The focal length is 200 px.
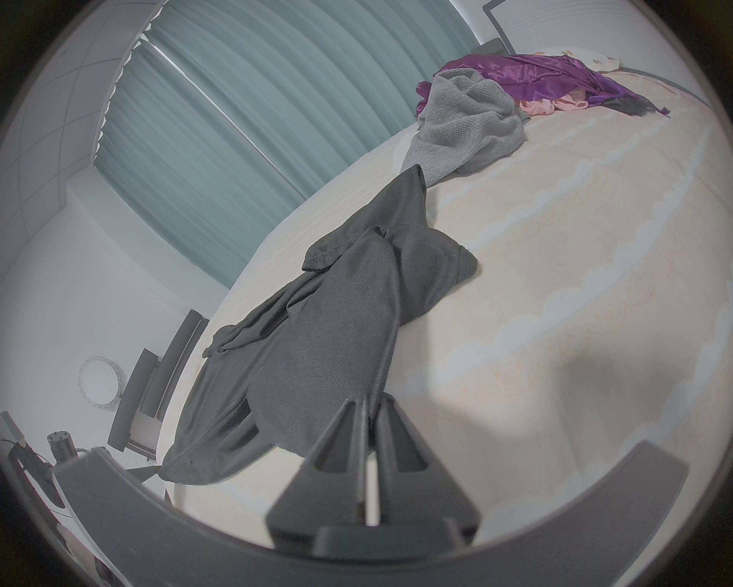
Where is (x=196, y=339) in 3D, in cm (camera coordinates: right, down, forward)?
(-180.5, 48.8, 167.9)

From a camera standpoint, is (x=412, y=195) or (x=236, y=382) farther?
(x=236, y=382)

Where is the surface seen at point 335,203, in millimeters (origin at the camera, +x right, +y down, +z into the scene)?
(-83, -242, 499)

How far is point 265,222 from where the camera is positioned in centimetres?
157.4

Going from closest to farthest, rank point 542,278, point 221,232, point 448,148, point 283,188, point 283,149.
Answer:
point 542,278 < point 448,148 < point 283,149 < point 283,188 < point 221,232

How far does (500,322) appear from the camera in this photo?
91 mm

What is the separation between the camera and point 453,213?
0.166 metres

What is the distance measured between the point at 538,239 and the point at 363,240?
12.2 cm

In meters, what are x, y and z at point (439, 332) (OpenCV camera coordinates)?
(0.043, 0.023, 0.111)

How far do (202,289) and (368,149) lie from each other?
2273 millimetres

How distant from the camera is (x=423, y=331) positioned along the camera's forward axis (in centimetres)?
11.8

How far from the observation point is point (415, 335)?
0.120 m

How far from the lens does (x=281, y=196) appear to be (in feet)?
4.643

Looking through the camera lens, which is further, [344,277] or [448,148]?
[448,148]

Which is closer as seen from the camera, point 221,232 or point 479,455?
point 479,455

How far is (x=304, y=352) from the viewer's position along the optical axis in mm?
120

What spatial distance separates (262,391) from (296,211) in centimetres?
113.8

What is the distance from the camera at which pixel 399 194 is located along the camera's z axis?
0.179 meters

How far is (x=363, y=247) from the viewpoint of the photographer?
0.469 ft

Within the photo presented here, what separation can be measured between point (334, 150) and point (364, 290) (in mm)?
1474

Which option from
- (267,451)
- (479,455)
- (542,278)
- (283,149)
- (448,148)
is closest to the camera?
(479,455)

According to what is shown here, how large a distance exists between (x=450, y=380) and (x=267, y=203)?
70.83 inches
